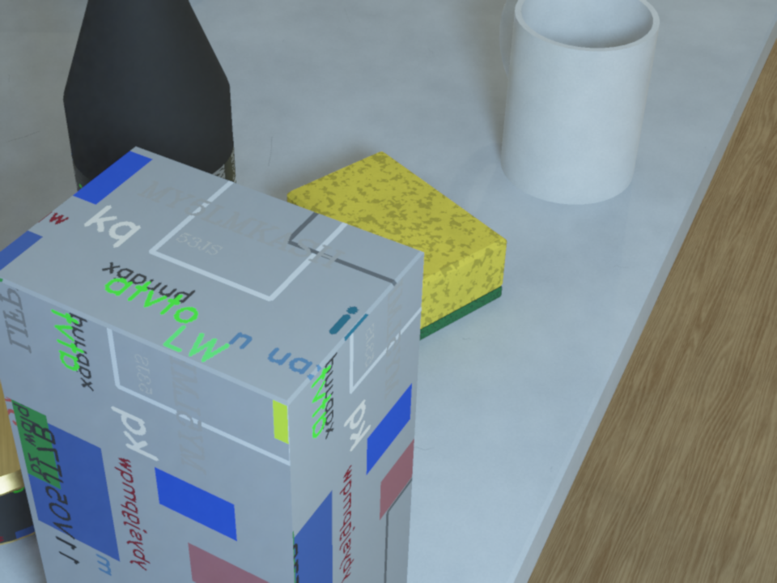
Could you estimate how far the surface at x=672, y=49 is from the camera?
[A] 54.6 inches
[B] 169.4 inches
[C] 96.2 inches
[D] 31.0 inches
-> [D]
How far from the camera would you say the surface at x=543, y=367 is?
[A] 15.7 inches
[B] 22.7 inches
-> [B]
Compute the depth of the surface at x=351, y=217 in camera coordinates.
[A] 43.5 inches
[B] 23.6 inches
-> [B]
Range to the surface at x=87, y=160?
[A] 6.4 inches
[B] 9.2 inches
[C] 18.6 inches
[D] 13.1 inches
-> [C]
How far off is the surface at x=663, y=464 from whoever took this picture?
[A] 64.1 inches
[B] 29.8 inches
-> [A]
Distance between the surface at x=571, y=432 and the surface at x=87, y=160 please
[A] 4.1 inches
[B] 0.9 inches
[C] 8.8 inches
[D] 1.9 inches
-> [C]
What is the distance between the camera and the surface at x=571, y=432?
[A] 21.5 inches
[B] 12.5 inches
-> [A]
